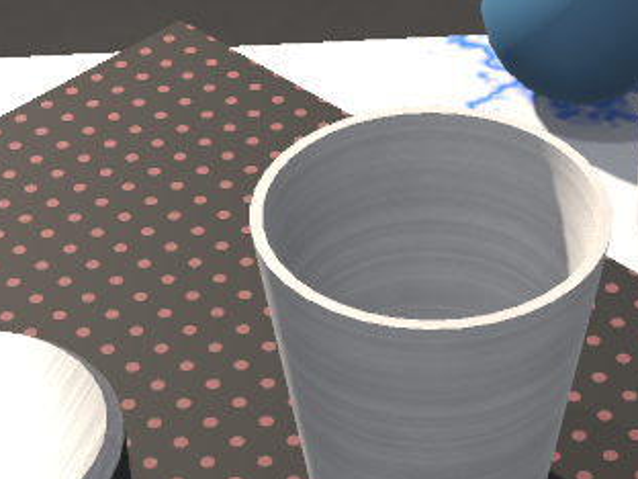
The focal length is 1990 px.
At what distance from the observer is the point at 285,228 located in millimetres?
491

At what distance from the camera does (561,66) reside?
637 millimetres

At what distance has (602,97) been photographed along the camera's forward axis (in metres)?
0.65

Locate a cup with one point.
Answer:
(438, 396)

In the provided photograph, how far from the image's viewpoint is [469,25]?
1.83 m

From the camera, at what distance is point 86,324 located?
0.59 metres

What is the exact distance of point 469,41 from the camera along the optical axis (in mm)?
704

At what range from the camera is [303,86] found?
26.96 inches
